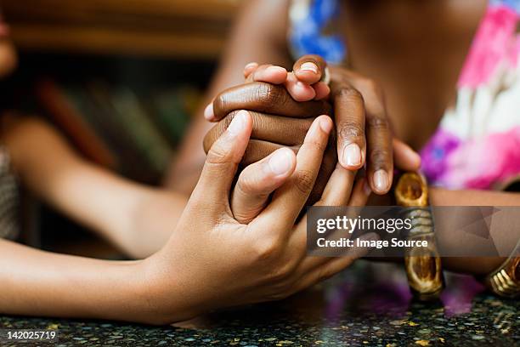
The distance from the camera to the gold bangle bracelet located at x=420, y=230 is 20 inches.
As far as I can tell, the surface at x=270, y=212 is 19 inches from the camera.
From the viewpoint of this photo, the surface at x=519, y=184 is 23 inches away.
As far as I can tell, the surface at x=229, y=180 is 19 inches from the camera.
As far as I can tell, the surface at x=225, y=191 is 19 inches from the camera.
In the real scene, the surface at x=229, y=180 and the gold bangle bracelet located at x=420, y=230 are separated by 5 inches, point to point.
